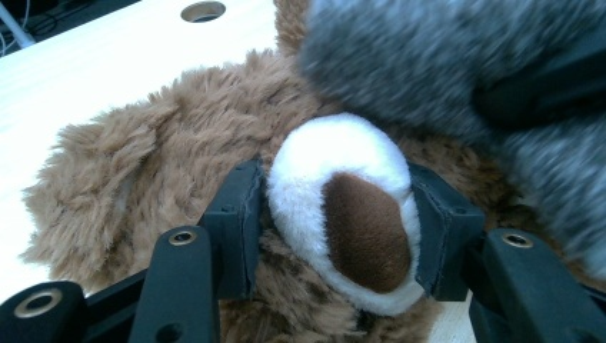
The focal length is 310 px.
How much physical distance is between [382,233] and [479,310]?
0.028 metres

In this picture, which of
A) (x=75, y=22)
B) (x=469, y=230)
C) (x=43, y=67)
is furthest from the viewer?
(x=75, y=22)

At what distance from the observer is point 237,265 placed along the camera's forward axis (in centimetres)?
7.6

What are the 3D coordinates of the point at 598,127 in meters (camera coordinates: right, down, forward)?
(0.076, -0.011, 0.079)

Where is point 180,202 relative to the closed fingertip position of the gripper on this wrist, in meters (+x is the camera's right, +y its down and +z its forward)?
(-0.055, 0.004, 0.003)

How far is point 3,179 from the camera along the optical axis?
0.670 ft

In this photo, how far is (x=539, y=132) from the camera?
3.56 inches

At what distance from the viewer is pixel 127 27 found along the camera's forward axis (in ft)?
1.068

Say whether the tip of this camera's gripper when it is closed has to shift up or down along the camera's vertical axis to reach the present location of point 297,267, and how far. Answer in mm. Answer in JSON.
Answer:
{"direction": "down", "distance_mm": 22}

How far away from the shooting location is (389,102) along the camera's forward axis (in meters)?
0.109

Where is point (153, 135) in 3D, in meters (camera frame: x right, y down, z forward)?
(-0.059, -0.015, 0.123)

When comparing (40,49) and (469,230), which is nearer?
(469,230)

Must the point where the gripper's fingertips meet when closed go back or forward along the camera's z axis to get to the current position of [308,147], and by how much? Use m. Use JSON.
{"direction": "back", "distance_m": 0.019}

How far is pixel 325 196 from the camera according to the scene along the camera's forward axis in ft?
0.295

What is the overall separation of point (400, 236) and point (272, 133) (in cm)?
6.4

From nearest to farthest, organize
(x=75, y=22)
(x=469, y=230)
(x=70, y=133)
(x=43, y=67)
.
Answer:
1. (x=469, y=230)
2. (x=70, y=133)
3. (x=43, y=67)
4. (x=75, y=22)

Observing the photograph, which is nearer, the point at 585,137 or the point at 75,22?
the point at 585,137

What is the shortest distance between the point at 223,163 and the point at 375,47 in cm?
6.9

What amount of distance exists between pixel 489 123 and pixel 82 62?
1.109 ft

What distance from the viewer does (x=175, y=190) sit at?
4.64 inches

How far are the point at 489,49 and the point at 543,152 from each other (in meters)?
0.033

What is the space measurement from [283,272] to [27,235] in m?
0.175

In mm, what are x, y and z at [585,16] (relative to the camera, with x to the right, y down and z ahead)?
(70, -38, 76)

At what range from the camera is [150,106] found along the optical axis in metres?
0.130

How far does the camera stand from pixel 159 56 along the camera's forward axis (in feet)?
0.946

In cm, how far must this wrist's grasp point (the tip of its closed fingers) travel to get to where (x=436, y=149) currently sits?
5.2

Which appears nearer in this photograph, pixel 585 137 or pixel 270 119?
pixel 585 137
